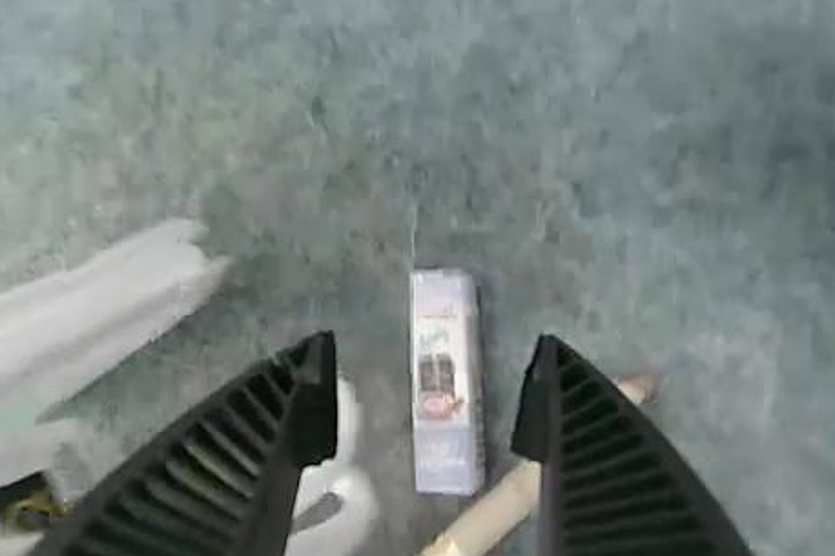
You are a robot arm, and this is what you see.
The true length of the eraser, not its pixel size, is 2.4 inches.
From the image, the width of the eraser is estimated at 0.8 inches.
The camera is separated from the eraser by 9.2 inches.
